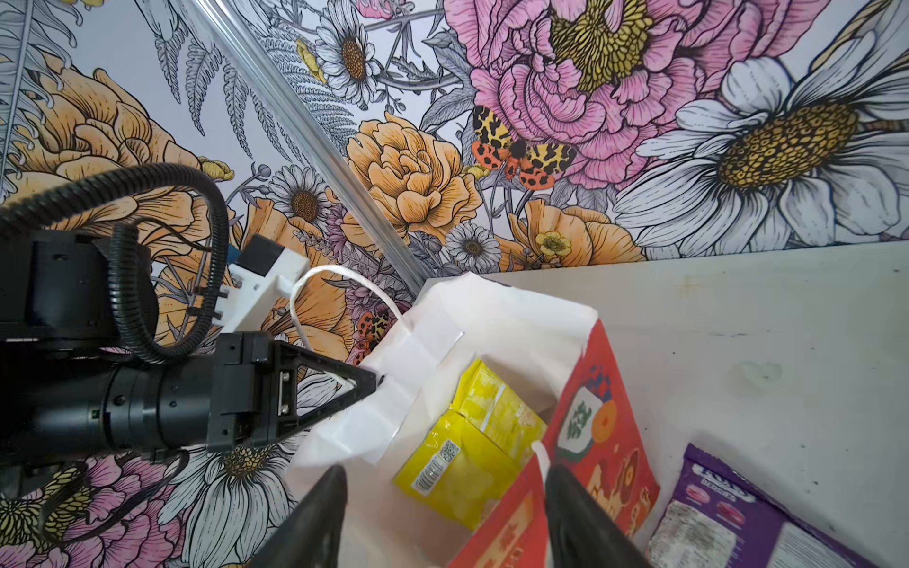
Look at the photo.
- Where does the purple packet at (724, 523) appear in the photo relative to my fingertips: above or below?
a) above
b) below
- b) below
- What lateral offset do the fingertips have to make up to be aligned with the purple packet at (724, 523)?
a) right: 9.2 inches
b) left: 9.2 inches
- a) right: 9.2 inches
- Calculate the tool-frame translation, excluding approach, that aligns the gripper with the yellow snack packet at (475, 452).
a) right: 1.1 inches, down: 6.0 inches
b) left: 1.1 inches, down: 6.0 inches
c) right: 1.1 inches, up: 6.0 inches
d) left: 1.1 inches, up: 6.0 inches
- a) right: 1.1 inches, down: 6.0 inches
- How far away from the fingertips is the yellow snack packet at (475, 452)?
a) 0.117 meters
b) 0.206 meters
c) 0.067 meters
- b) 0.206 meters
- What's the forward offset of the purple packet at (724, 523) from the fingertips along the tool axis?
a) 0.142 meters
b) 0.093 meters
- b) 0.093 meters
